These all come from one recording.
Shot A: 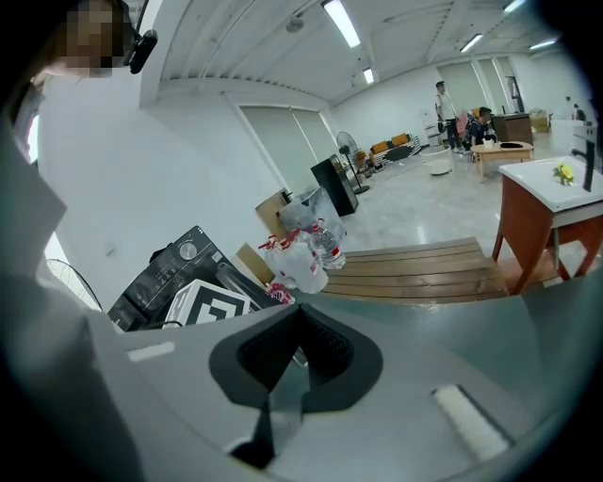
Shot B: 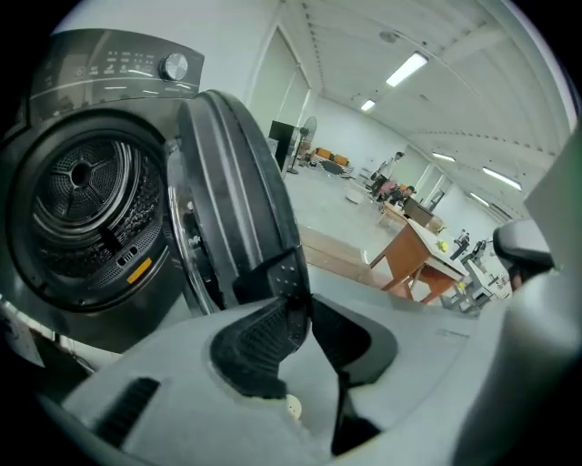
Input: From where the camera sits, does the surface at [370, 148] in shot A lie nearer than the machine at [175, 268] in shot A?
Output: no
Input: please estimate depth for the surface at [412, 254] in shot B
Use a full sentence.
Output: Relative to the camera, the surface at [412, 254] in shot B sits at a depth of 0.80m.
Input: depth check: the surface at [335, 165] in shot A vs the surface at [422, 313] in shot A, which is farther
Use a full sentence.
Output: Of the surface at [335, 165] in shot A and the surface at [422, 313] in shot A, the more remote from the camera is the surface at [335, 165] in shot A.
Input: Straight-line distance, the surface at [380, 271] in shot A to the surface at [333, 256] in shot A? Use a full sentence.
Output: As the crow flies, the surface at [380, 271] in shot A to the surface at [333, 256] in shot A is 0.44m.
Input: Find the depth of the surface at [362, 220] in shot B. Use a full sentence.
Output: Along the camera's viewing axis, the surface at [362, 220] in shot B is 2.51m out.
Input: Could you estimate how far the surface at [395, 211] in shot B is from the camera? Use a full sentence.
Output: The depth at the surface at [395, 211] in shot B is 2.32m.
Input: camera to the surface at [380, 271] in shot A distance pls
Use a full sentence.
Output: In camera coordinates, the surface at [380, 271] in shot A has a depth of 1.03m.
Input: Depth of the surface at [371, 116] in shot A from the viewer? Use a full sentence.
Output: In camera coordinates, the surface at [371, 116] in shot A has a depth of 3.75m.
